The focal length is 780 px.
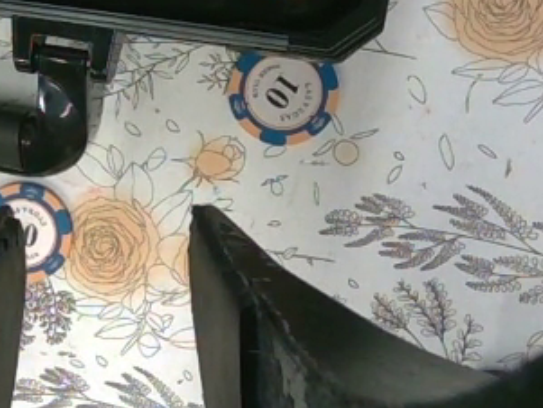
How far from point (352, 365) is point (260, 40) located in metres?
0.18

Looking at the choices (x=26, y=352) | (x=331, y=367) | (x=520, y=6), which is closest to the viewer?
(x=331, y=367)

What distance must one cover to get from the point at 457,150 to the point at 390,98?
0.098ft

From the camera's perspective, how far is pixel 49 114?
0.27 m

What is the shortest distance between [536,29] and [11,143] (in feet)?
0.63

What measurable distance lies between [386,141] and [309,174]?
3.0 centimetres

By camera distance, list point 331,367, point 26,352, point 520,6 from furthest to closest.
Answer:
point 26,352, point 520,6, point 331,367

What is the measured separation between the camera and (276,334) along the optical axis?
0.288ft

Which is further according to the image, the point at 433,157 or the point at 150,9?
the point at 433,157

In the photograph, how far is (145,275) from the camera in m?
0.31

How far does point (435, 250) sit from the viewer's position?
30.3cm

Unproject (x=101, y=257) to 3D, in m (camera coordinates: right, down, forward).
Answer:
(-0.067, 0.021, 0.306)

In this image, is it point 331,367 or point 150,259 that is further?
point 150,259

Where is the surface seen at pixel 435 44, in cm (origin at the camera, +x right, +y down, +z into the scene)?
(5.7, -5.8, 29.2)

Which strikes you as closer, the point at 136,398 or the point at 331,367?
the point at 331,367

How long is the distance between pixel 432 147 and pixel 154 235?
0.11 metres

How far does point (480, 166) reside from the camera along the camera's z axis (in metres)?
0.30

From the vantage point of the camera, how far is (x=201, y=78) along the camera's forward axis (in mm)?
295

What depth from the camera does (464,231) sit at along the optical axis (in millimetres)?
302

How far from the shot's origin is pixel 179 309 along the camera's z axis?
309mm

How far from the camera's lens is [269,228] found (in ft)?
0.99

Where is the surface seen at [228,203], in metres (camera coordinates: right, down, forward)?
(-0.017, -0.001, 0.302)
